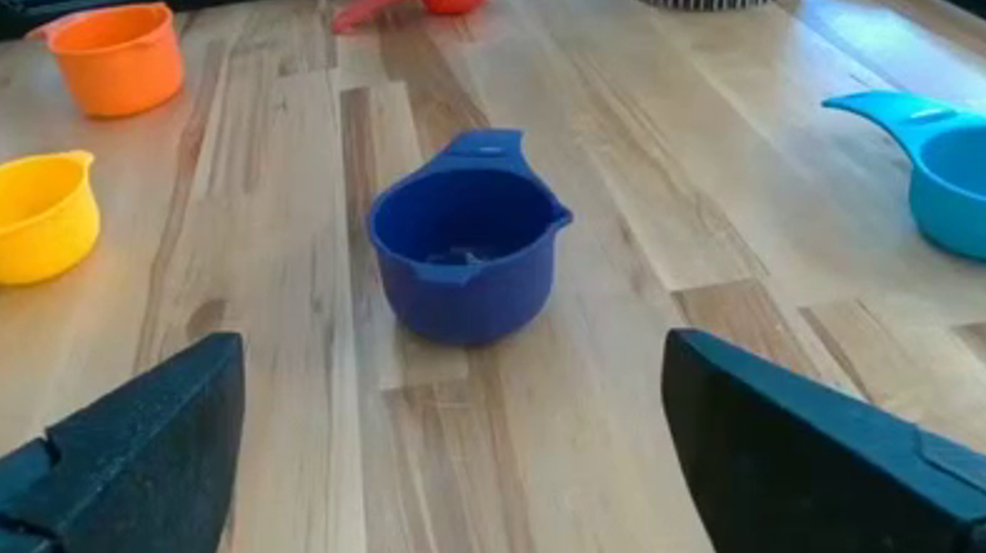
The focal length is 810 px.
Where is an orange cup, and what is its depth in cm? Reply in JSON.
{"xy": [116, 51], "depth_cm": 53.5}
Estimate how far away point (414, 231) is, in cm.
35.4
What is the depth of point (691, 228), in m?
0.37
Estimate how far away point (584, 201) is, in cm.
40.2
